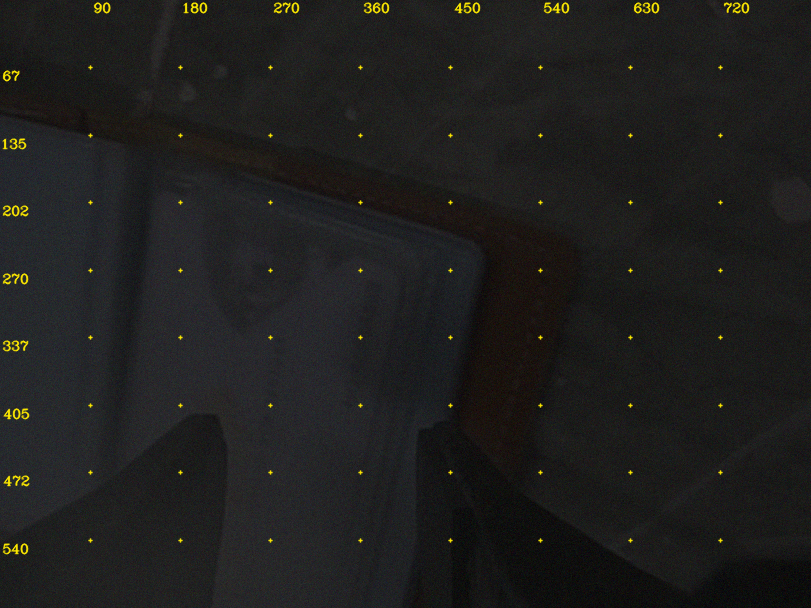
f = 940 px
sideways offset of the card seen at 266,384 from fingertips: Left by 1.4 centimetres.
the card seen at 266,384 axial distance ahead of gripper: 2.4 centimetres.
